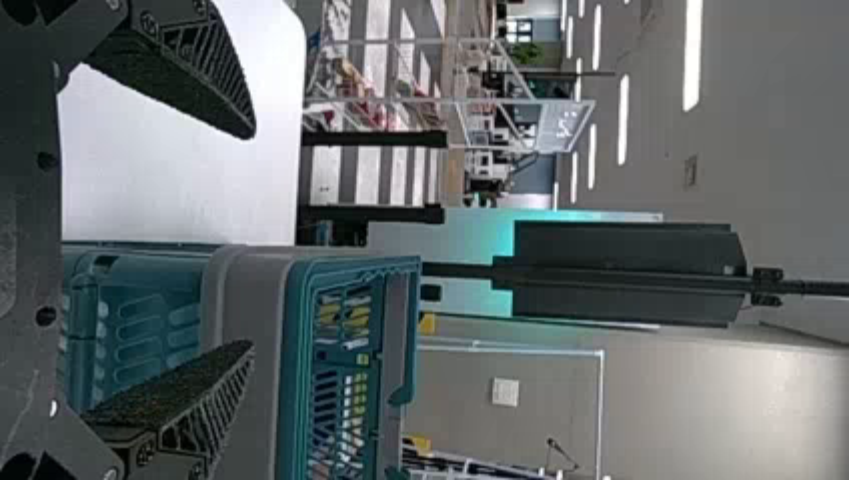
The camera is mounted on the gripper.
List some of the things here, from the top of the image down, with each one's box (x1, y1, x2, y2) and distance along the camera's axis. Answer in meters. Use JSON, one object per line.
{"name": "green potted plant", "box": [509, 42, 543, 66], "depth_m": 5.594}
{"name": "teal plastic crate", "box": [58, 246, 210, 412], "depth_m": 0.263}

